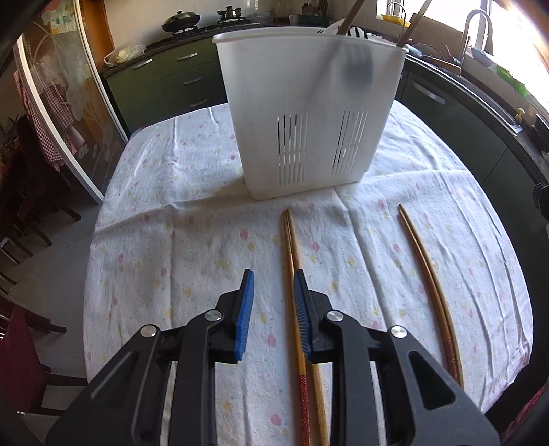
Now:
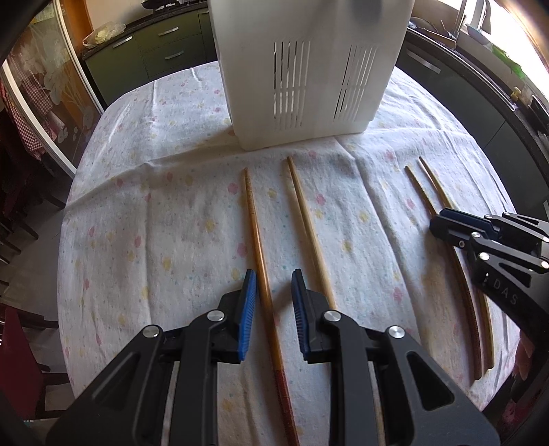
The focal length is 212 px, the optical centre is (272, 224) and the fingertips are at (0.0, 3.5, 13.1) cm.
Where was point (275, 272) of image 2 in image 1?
[274, 304]
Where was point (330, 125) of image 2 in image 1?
[329, 178]
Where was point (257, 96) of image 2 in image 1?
[264, 159]
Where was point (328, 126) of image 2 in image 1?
[327, 179]
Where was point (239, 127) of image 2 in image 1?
[250, 182]
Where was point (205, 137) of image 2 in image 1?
[222, 185]
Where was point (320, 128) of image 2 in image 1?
[320, 181]
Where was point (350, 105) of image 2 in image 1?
[346, 161]
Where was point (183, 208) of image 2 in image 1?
[202, 248]
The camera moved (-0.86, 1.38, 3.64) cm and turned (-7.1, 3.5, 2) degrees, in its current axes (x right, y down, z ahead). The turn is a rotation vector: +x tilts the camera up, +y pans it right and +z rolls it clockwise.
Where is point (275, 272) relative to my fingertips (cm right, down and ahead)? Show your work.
Match in image 1: (274, 304)
Lens distortion: small
Corrected for the turn = (274, 304) rotated by (7.1, -3.5, -2) degrees = (263, 275)
Parallax in x = 263 - 275 = -12 px
Pixels from centre = 263 - 272 = -9 px
Depth = (focal length * move right - pixels from centre * move ahead) / parallax = (212 * (-0.86) - (-9) * 3.64) / (-12) = (-182.32 - (-32.76)) / (-12) = -149.56 / (-12) = 12.5 cm
Right of the camera = (x - centre x) * depth / focal length = (275 - 272) * 12.5 / 212 = 0.2 cm
Down from the camera = (y - centre y) * depth / focal length = (272 - 224) * 12.5 / 212 = 2.8 cm
Offset = (right, down, depth) - fingertips = (0.2, 2.8, 12.5) - (0.0, 3.5, 13.1) = (0.2, -0.7, -0.6) cm
Is that point where the fingertips would close? yes
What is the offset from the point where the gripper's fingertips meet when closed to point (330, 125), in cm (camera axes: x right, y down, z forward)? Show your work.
Match in image 1: (329, 178)
Lens distortion: too large to triangulate
Depth by eye: about 17.0 cm
Right of the camera: about 5.2 cm
Down from the camera: about -8.9 cm
Offset = (right, down, depth) - fingertips = (5.2, -8.9, 17.0) - (0.0, 3.5, 13.1) = (5.2, -12.4, 3.9) cm
Is that point where the fingertips would close? no
